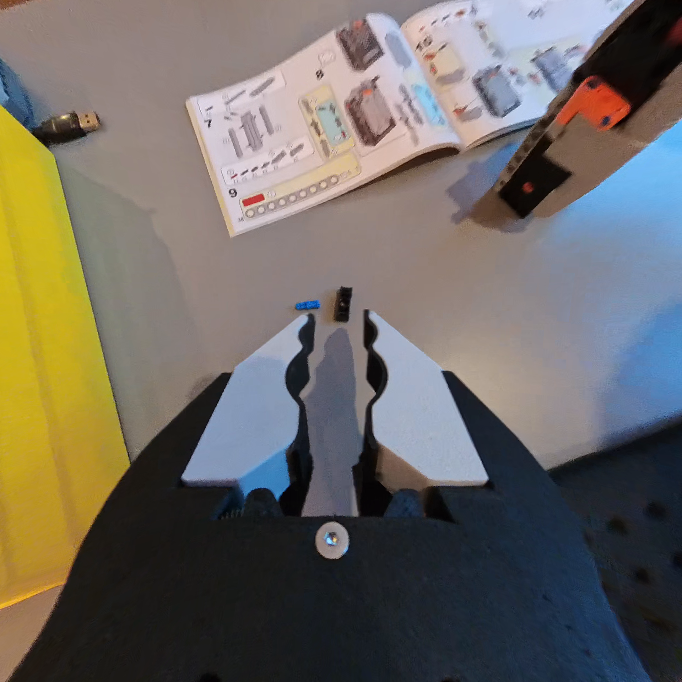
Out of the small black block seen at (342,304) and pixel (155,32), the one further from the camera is pixel (155,32).
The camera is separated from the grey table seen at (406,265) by twenty centimetres.
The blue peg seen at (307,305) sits nineteen centimetres from the camera.
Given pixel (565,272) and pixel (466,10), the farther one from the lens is pixel (466,10).
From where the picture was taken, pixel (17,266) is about fifteen centimetres away.
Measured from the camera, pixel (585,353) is eighteen centimetres away.
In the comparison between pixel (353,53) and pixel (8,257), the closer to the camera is pixel (8,257).
